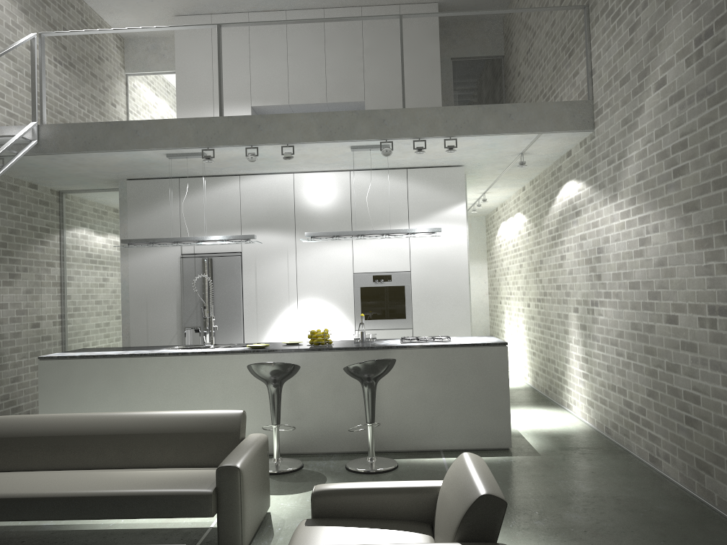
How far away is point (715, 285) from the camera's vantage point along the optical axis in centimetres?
404

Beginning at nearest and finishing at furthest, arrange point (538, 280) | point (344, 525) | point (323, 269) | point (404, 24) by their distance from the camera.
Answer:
point (344, 525), point (323, 269), point (538, 280), point (404, 24)

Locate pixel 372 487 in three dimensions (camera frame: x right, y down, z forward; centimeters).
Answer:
(4, 104, 308)

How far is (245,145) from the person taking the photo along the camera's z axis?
6441mm

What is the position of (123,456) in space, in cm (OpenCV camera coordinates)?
(-158, 121, 421)

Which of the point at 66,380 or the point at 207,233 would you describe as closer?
the point at 66,380

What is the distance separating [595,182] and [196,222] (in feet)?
15.3

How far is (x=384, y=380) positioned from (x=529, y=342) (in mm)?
4334

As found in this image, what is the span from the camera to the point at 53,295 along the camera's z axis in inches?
333

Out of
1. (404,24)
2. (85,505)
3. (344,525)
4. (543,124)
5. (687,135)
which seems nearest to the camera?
(344,525)

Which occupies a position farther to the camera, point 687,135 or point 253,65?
point 253,65

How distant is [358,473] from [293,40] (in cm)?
730

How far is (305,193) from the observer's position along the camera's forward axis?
25.9 ft

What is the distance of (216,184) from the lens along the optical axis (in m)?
7.95

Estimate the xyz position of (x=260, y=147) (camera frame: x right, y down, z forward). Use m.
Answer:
(-1.06, -1.28, 6.55)

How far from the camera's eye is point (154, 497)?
11.6 ft

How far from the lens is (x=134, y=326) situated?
312 inches

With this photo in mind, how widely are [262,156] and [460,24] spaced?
5.56 metres

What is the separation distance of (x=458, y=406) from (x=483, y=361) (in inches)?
18.5

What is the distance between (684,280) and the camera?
4.47 meters

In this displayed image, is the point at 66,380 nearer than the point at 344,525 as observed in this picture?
No

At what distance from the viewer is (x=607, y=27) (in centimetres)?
581

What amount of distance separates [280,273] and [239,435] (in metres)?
3.80
